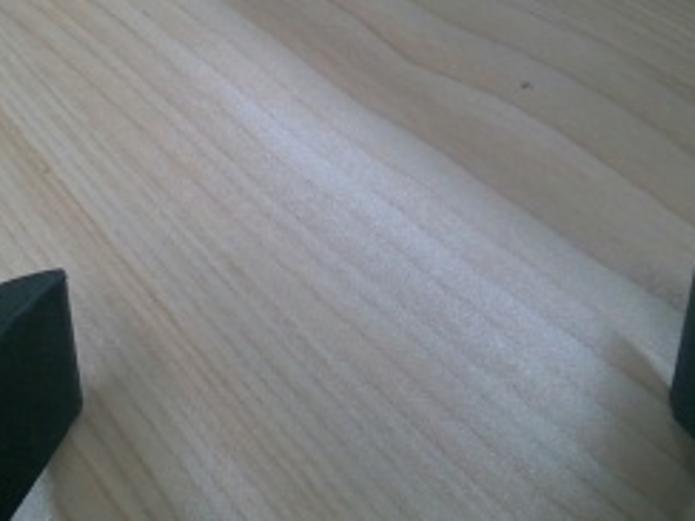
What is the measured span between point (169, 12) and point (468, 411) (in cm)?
11.5

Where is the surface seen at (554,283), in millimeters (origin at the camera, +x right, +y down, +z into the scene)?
(38, 4, 118)

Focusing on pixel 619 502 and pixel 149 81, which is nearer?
pixel 619 502

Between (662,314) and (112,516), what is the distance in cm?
10.1

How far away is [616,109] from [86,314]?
117mm

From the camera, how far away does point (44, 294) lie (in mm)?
75

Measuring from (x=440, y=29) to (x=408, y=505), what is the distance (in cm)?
10.5

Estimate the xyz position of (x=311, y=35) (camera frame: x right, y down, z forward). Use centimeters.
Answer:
(-0.9, -5.3, 14.5)

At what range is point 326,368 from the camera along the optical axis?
0.11 metres

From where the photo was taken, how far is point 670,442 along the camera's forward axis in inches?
4.09

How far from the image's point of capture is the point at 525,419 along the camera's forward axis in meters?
0.11

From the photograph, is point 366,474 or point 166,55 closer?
point 366,474

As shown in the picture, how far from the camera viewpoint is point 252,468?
100 mm

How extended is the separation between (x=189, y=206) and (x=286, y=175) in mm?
21

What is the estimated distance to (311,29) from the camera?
146 millimetres

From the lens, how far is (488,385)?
109 mm

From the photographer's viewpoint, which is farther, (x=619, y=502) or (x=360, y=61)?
(x=360, y=61)

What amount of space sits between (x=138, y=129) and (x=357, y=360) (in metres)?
0.07

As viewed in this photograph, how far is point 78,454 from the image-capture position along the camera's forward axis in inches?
3.84

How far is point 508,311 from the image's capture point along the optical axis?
0.376 feet

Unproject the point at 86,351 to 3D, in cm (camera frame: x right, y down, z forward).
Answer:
(-4.6, 1.6, 10.8)
